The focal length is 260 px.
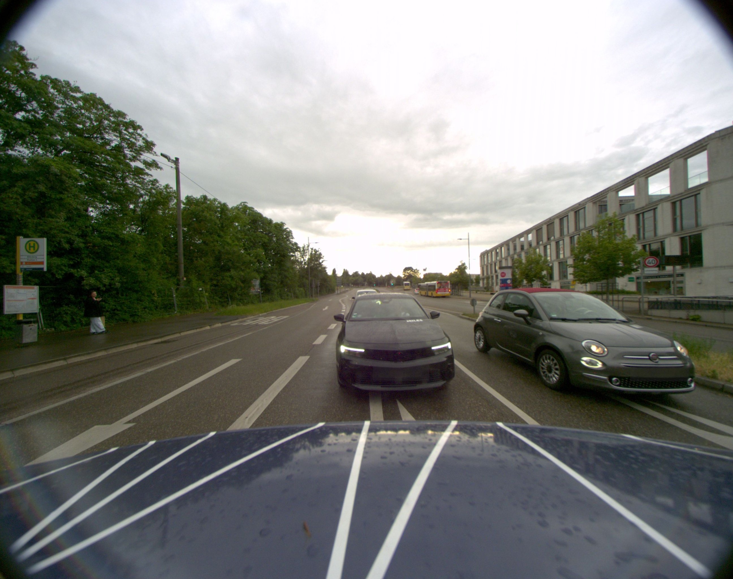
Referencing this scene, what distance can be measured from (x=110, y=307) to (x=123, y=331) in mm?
2652

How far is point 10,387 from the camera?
5.34m

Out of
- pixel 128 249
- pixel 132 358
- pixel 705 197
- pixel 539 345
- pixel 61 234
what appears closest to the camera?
pixel 539 345

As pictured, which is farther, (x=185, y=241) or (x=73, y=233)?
(x=185, y=241)

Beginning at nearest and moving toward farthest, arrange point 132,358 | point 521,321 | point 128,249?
1. point 521,321
2. point 132,358
3. point 128,249

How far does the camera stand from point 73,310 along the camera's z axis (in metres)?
11.5

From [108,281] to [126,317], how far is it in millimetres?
2199

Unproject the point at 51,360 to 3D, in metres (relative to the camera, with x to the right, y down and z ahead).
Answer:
(-8.35, 1.78, 6.78)

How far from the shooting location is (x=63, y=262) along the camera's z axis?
390 inches

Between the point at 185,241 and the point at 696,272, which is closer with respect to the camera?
the point at 185,241

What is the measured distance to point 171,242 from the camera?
2018 cm

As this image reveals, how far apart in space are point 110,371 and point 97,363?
150 centimetres

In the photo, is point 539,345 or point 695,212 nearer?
point 539,345

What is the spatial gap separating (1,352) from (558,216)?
63.3 m

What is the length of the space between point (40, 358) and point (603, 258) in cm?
2682

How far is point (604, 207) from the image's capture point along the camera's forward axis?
40.1 metres

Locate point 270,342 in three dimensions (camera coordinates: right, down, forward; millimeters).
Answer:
(-3376, 1738, 8899)

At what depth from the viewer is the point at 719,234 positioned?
77.3ft

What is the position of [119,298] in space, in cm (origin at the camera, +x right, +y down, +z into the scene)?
(-1312, 30, 1361)

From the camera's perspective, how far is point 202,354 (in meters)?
7.48

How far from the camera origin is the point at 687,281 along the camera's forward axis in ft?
85.6

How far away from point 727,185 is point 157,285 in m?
46.0

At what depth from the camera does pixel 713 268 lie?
23919 mm
